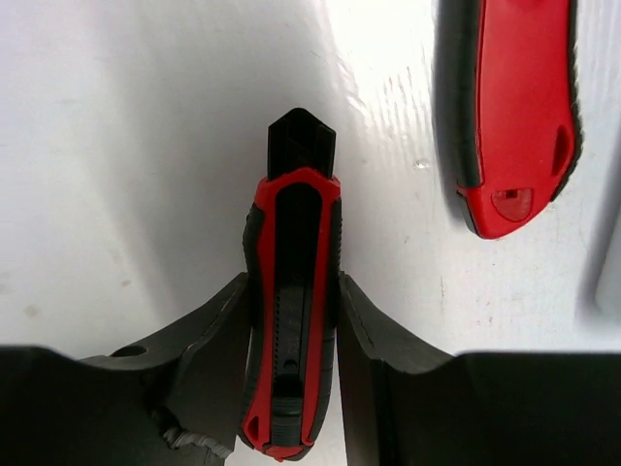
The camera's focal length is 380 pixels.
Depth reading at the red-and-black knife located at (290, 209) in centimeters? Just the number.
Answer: 12.0
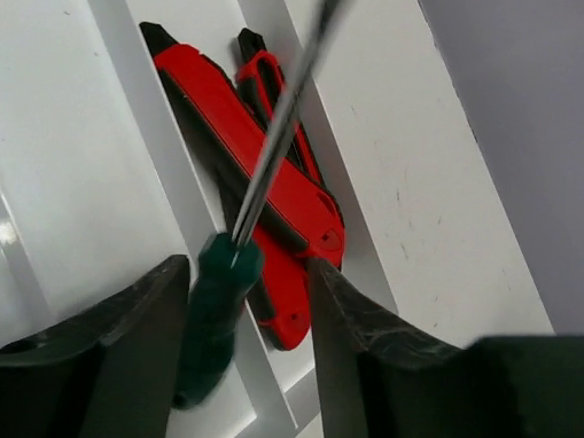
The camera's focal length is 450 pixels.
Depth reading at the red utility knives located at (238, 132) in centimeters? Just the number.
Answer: 22.7
